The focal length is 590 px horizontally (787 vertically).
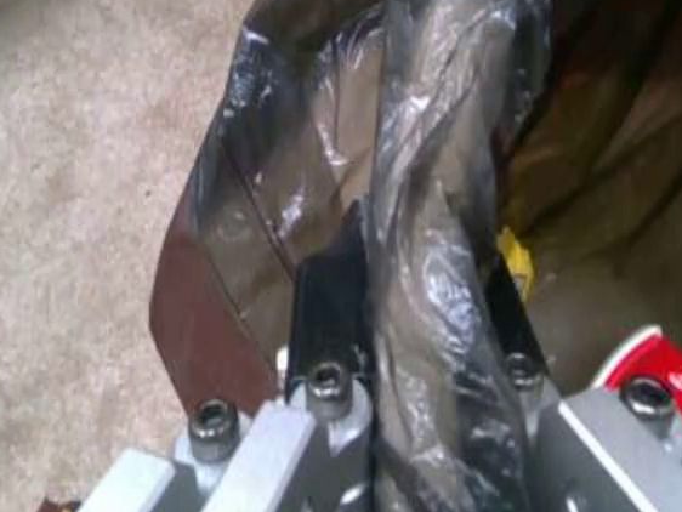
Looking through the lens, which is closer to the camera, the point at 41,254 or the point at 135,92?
the point at 41,254

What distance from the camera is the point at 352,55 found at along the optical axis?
0.517 ft

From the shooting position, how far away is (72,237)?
0.544 m

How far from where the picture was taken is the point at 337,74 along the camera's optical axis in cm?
15.9

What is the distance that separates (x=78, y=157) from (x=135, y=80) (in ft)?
0.349

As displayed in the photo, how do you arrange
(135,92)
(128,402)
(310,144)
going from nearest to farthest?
(310,144)
(128,402)
(135,92)

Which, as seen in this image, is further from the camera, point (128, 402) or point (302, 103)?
point (128, 402)

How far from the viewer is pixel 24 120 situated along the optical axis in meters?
0.621

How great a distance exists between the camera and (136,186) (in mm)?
582

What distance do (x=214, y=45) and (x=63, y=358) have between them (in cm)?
35.1

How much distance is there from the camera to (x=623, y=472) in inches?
3.13

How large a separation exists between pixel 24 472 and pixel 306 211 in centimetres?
36.2

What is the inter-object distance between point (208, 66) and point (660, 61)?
1.878 ft

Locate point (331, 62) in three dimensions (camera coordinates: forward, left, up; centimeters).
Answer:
(16.0, 0.2, 3.9)

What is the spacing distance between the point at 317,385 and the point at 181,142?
55.5 centimetres

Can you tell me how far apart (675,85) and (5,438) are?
1.489 feet

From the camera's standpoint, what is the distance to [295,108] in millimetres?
163

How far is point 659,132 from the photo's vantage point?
20.2 centimetres

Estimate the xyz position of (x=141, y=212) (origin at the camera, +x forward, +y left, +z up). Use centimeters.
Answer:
(56.6, 18.9, 3.1)

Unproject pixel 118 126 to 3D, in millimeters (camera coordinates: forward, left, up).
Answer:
(626, 234, 103)

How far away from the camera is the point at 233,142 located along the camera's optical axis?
0.543 feet

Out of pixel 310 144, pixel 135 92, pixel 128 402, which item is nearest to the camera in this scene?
pixel 310 144
